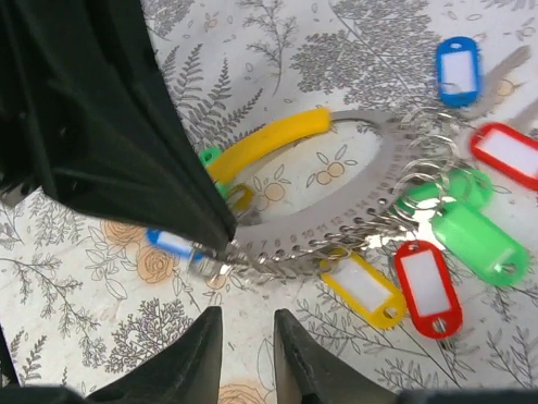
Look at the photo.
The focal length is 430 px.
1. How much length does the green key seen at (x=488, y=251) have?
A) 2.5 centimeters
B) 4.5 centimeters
B)
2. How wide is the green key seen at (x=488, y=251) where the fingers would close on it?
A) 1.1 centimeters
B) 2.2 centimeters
B)
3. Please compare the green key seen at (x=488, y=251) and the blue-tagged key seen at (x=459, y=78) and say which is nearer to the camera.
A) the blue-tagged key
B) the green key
B)
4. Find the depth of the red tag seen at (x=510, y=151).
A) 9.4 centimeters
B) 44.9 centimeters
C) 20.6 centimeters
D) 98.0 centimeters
C)
